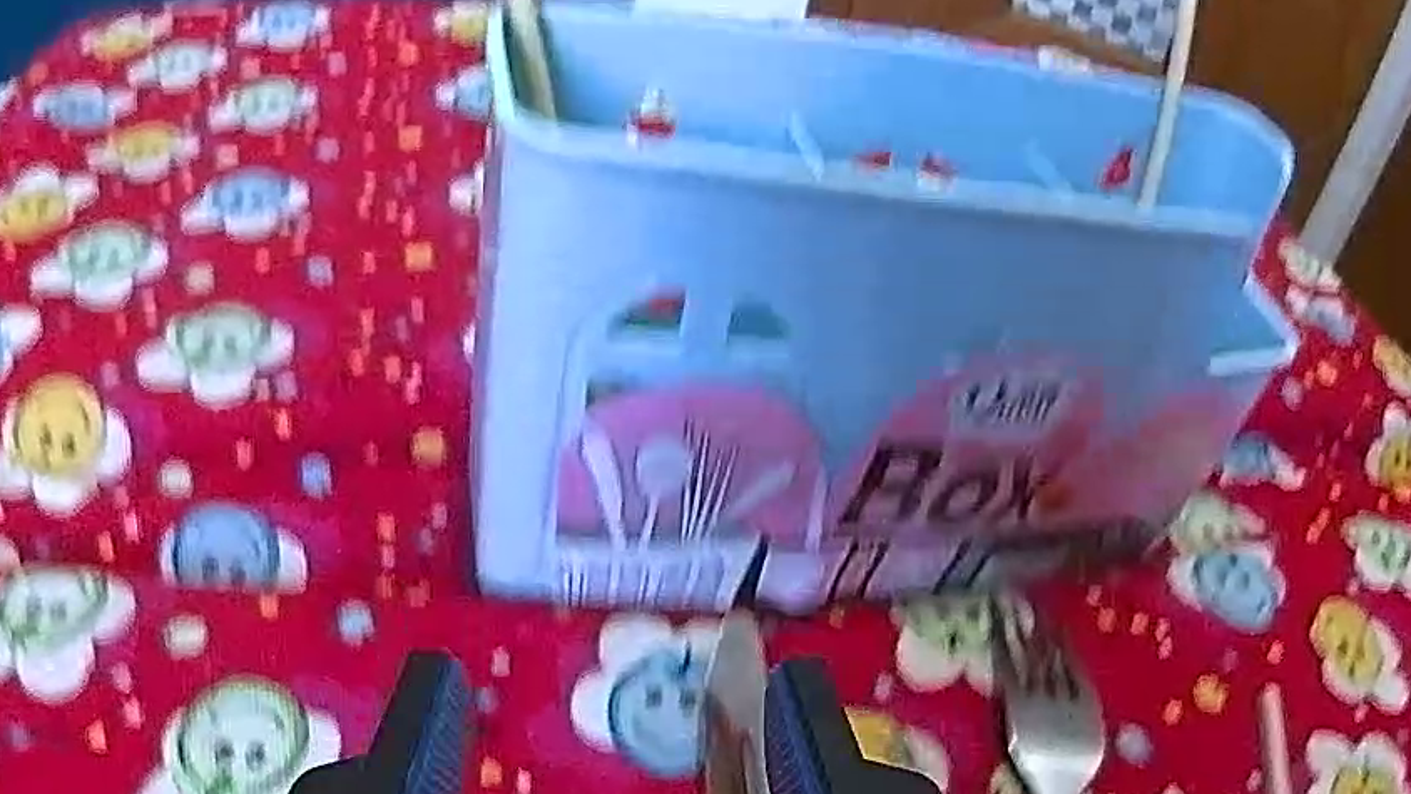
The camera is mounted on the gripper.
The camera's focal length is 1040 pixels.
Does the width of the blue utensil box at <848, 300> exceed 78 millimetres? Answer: yes
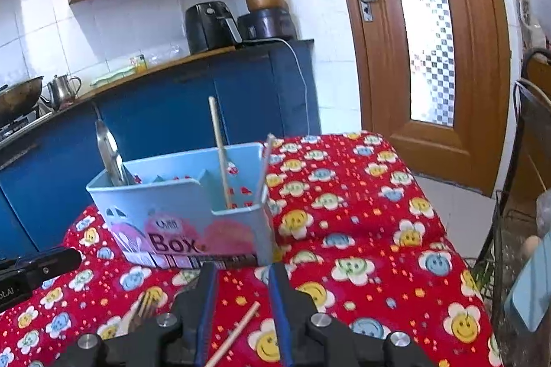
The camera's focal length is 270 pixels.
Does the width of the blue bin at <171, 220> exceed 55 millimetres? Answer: yes
